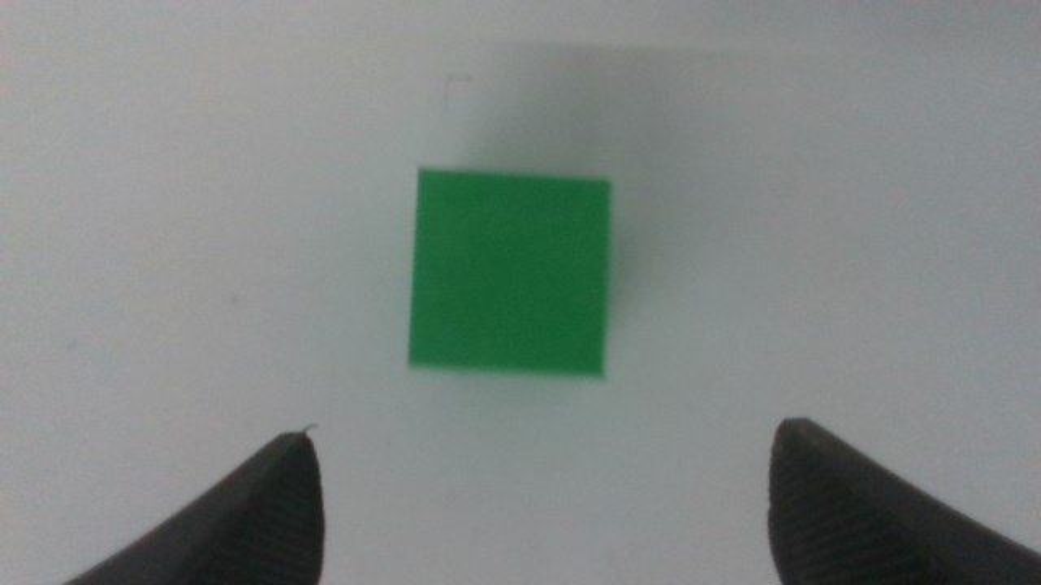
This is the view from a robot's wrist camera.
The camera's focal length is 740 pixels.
Planning a pinch grasp: is the cube located at x=513, y=270 narrower than the 3 cm finger gap? Write 1 for yes and 0 for no.
Answer: 0
